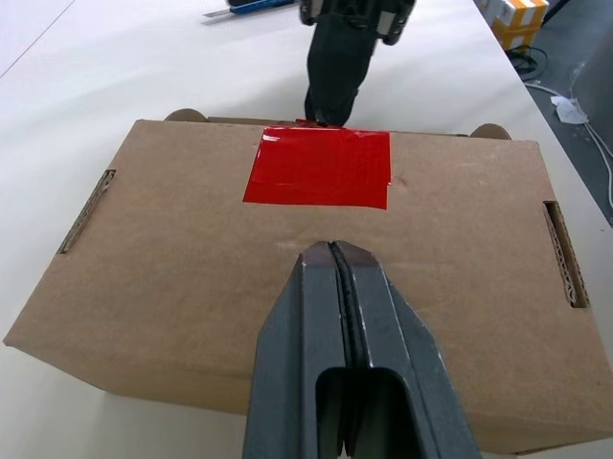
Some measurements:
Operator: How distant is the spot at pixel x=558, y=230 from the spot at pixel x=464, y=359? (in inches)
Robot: about 2.1 inches
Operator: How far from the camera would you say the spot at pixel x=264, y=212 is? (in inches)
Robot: about 4.6 inches
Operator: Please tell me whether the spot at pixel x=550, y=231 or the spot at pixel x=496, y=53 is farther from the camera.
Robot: the spot at pixel x=496, y=53
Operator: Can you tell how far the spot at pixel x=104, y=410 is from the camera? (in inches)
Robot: about 5.6 inches
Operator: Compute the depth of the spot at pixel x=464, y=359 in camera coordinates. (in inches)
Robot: about 3.5 inches
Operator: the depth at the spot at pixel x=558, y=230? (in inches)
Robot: about 4.3 inches
